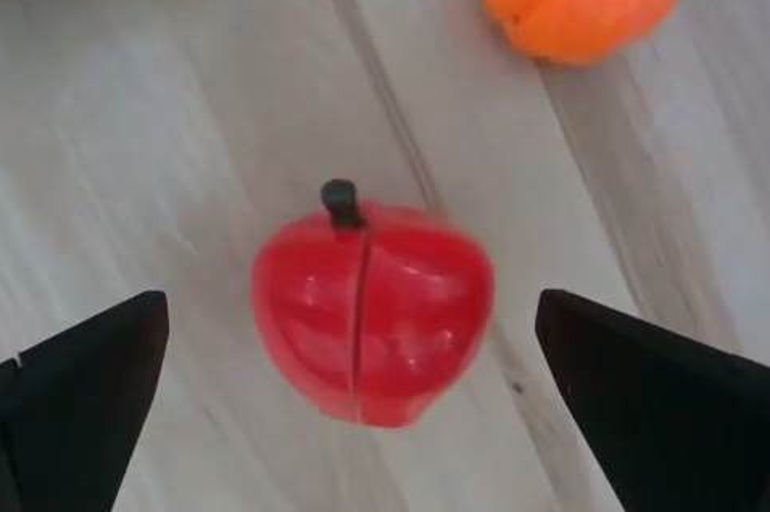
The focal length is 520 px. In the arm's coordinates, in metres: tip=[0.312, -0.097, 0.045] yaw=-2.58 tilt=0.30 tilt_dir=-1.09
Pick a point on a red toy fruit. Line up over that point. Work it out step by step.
Red toy fruit: pixel (372, 279)
Going straight down, the gripper lands at: (357, 315)
Gap right in the picture ≈ 0.003 m
Gap up in the picture ≈ 0.009 m
Picture right, in the arm's axes = (cos(yaw), sin(yaw)) = (cos(-2.58), sin(-2.58)) = (-0.846, -0.533)
Picture up, in the arm's axes = (-sin(yaw), cos(yaw)) = (0.533, -0.846)
Move = gap right · picture right + gap up · picture up = 0.003 · (-0.846, -0.533) + 0.009 · (0.533, -0.846) = (0.002, -0.009) m
Target = tip + move = (0.312, -0.097) + (0.002, -0.009) = (0.314, -0.106) m
Distance to move = √(0.002² + (-0.009)²) = 0.009 m
Already lined up (within 0.02 m)? 0.009 < 0.02, so yes
